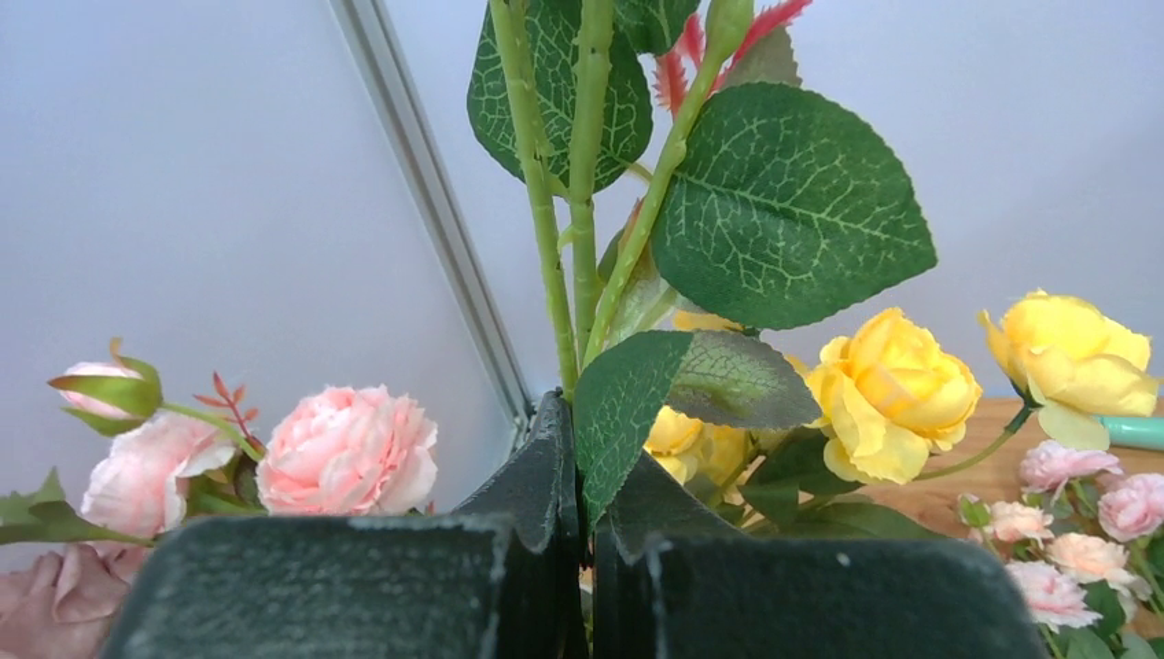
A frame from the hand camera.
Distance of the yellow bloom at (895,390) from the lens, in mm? That's 209 mm.
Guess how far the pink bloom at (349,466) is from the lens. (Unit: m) The camera is 0.242 m from the pink bloom at (349,466).
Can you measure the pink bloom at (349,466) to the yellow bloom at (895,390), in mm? About 212 mm.
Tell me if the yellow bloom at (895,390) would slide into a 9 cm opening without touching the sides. Yes.
